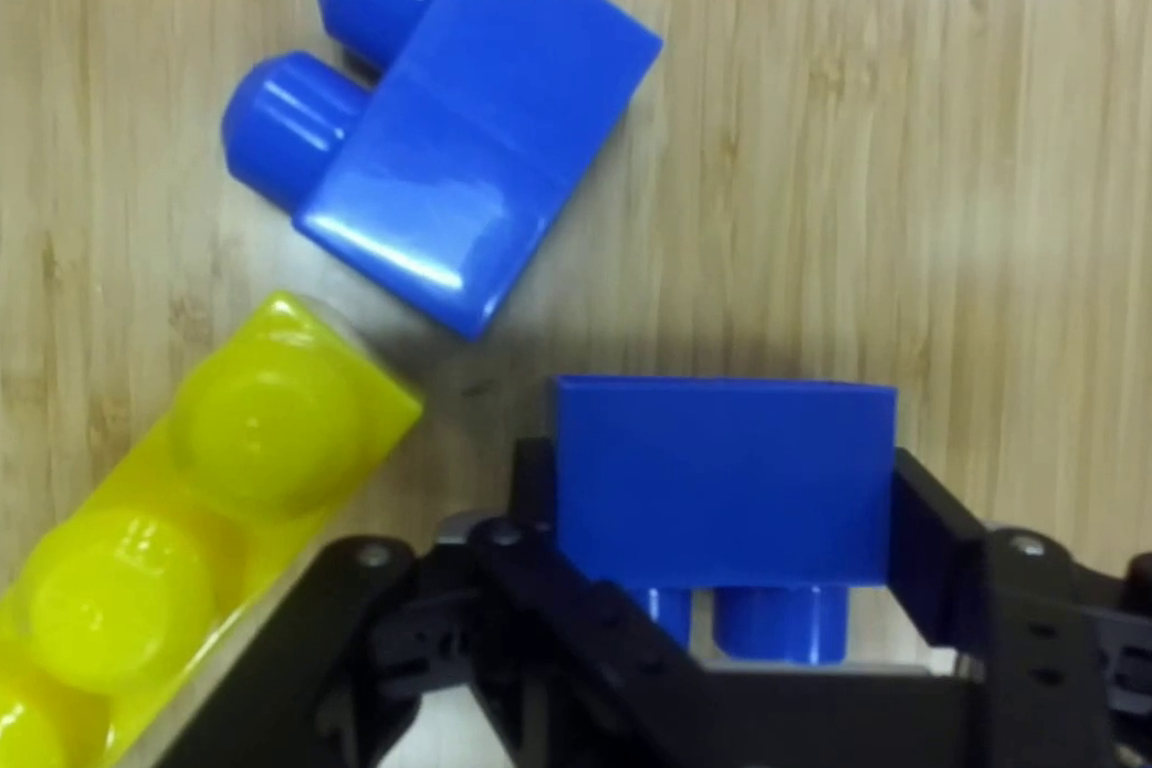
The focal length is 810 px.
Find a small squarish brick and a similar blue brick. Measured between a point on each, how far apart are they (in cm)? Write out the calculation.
Small squarish brick: pixel (723, 485), depth ~ 13.9 cm
Similar blue brick: pixel (461, 154), depth ~ 13.7 cm
Gap in the image plane ~ 7.2 cm
Depth gap = 13.9 - 13.7 = 0.2 cm
Straight-line distance = sqrt(gap in the image plane**2 + depth gap**2) = sqrt(7.2**2 + 0.2**2) = 7.2 cm
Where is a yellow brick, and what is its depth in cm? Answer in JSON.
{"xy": [129, 585], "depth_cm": 11.3}
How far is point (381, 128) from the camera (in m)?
0.135
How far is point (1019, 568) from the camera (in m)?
0.116
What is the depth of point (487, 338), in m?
0.172
